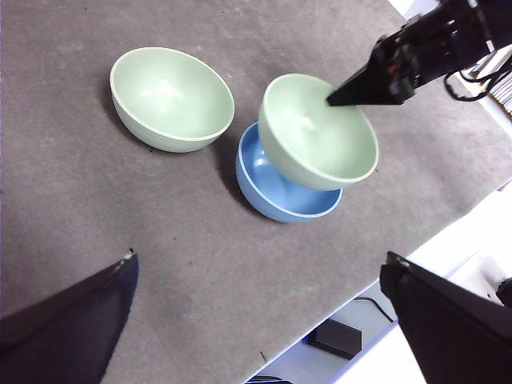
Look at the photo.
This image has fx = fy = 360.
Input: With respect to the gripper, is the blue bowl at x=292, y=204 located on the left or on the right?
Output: right
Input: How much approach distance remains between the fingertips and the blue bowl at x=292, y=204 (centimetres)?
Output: 30.2
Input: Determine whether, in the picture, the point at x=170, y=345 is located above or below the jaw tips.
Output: below
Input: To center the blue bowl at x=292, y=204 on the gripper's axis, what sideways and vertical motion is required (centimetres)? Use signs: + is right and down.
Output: 3.8, 10.0
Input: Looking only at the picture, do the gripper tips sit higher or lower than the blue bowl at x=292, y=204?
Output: lower
